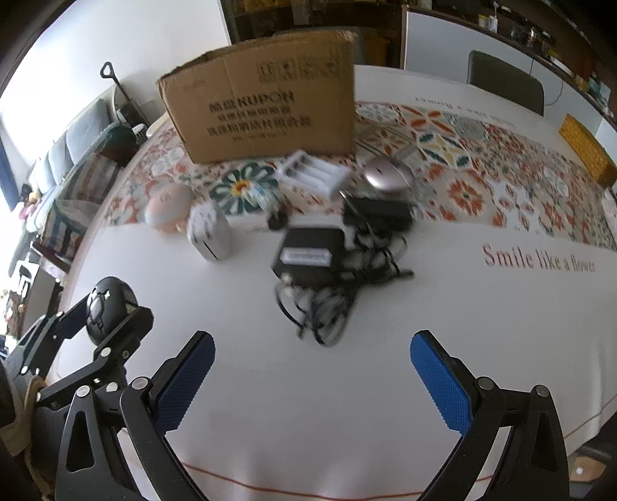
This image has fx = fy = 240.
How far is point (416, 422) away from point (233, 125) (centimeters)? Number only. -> 35.2
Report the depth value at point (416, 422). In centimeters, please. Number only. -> 14.0
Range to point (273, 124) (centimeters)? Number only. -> 23.7
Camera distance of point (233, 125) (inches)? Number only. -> 9.4
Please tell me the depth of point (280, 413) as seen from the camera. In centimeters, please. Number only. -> 15.5
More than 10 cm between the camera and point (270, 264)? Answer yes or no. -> yes
